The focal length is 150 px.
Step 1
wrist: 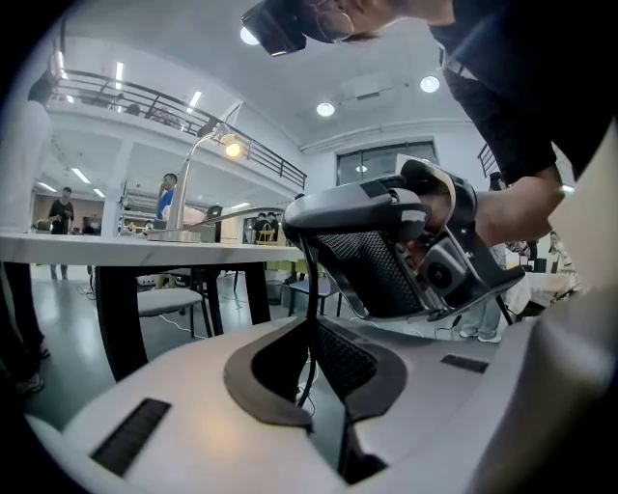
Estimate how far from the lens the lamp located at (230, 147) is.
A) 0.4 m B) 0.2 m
A
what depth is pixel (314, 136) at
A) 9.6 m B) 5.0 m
B
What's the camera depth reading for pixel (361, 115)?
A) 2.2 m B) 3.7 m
B
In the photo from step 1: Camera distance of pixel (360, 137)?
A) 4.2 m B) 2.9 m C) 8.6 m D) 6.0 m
A
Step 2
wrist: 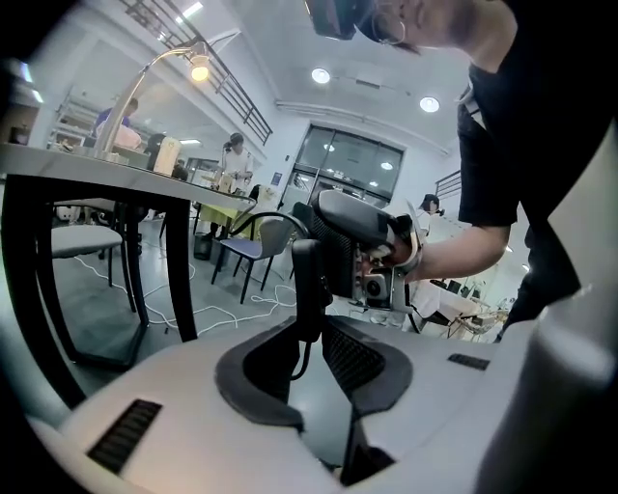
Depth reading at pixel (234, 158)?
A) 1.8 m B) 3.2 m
A
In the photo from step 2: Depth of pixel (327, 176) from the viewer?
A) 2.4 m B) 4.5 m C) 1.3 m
B
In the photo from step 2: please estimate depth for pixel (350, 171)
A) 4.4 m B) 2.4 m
A
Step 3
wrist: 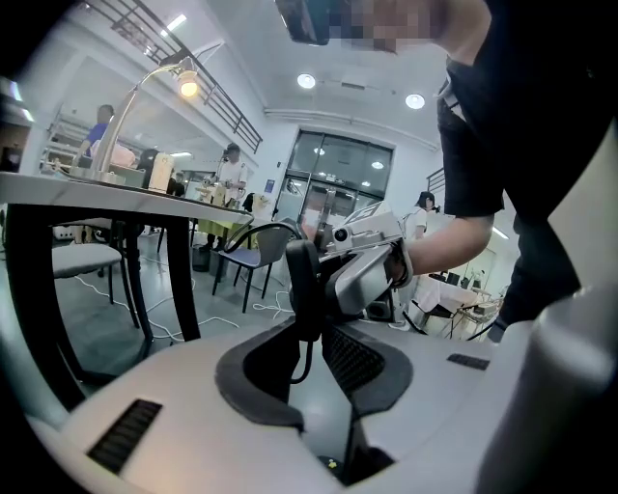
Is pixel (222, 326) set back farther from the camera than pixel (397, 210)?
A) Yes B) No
B
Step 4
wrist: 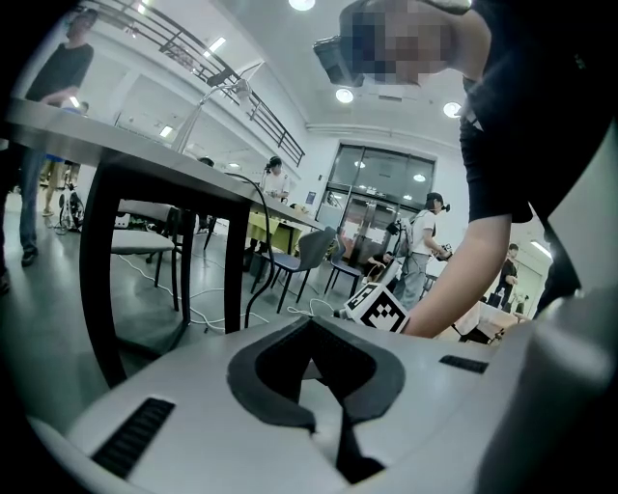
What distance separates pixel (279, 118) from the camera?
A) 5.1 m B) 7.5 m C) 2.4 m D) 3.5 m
D
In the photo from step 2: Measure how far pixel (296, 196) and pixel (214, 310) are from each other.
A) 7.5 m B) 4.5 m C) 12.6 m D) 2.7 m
B
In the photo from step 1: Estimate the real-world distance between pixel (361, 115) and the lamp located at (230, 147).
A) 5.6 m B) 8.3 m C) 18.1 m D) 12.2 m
A
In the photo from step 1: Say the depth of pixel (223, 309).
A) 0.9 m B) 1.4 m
B
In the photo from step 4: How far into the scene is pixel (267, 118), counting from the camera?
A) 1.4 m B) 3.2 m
B
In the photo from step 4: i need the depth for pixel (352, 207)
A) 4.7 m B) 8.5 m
A
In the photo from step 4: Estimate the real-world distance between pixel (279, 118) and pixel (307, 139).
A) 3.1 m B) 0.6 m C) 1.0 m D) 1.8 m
D
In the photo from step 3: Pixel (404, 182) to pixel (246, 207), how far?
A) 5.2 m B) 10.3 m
A
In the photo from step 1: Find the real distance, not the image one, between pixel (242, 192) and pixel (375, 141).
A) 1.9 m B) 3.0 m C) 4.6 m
C
